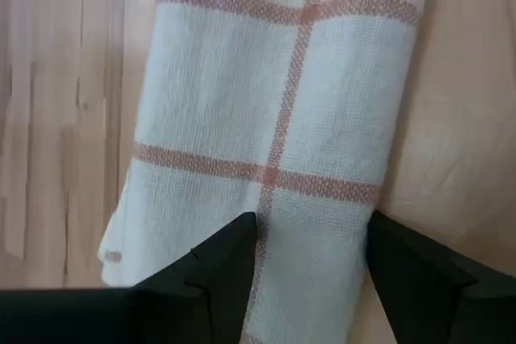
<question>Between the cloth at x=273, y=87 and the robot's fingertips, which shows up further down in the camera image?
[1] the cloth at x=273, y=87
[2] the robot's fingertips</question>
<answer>2</answer>
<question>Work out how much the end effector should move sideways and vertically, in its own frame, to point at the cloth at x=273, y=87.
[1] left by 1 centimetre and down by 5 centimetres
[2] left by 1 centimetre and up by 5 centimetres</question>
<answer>2</answer>
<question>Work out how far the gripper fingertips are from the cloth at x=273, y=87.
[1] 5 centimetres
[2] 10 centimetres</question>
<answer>1</answer>
